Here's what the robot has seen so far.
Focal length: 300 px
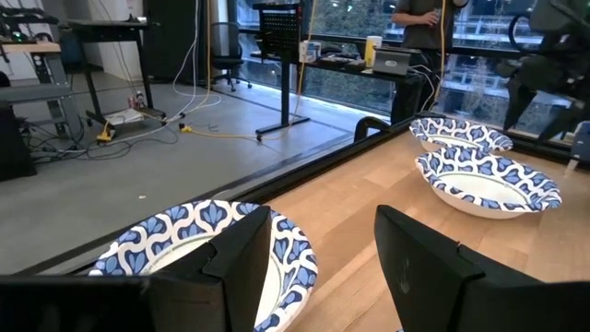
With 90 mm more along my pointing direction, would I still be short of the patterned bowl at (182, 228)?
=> yes
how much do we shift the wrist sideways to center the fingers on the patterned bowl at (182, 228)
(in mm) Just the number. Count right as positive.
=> -134
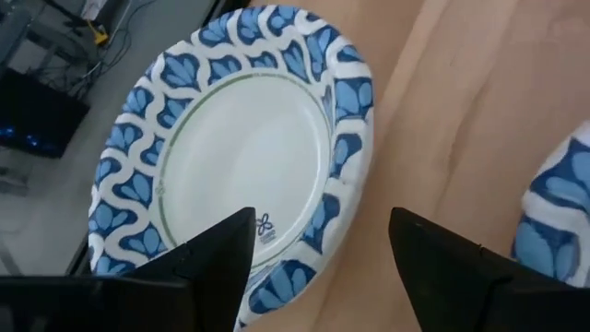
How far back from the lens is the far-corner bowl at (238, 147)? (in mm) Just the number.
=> 204
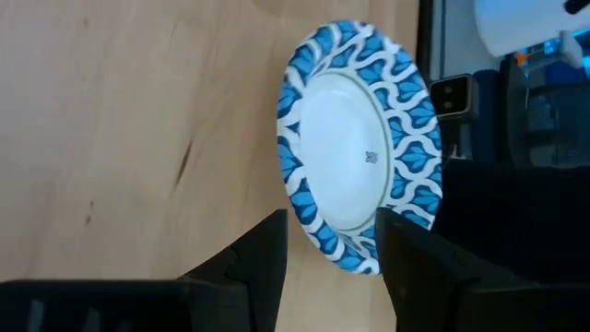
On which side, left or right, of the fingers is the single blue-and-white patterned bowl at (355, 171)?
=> right
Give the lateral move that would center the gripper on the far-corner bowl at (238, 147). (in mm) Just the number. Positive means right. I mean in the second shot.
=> -51
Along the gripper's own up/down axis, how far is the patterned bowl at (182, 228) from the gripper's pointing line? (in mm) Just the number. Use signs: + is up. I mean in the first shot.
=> -113
